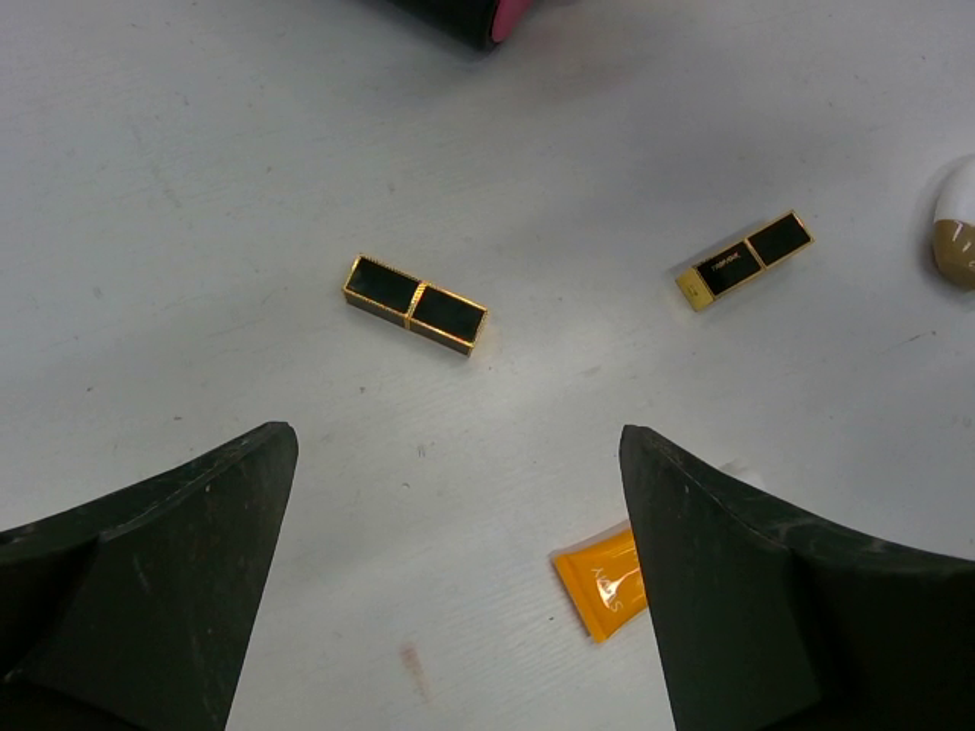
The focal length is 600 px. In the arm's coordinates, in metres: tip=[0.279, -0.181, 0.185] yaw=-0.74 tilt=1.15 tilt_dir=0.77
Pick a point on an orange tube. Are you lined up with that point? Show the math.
Orange tube: at (600, 574)
Going straight down, the gripper lands at: (427, 485)
Error right in the image ≈ 0.086 m
Error up in the image ≈ -0.044 m
Image right, in the arm's axes = (cos(yaw), sin(yaw)) = (cos(-0.74), sin(-0.74)) = (0.738, -0.674)
Image up, in the arm's axes = (-sin(yaw), cos(yaw)) = (0.674, 0.738)
Move = error right × image right + error up × image up = 0.086 × (0.738, -0.674) + (-0.044) × (0.674, 0.738) = (0.034, -0.090) m
Target = tip + move = (0.279, -0.181) + (0.034, -0.090) = (0.313, -0.271) m
Length of the move = √(0.034² + (-0.090)²) = 0.096 m
Lined up (within 0.02 m)? 0.096 ≥ 0.02, so no
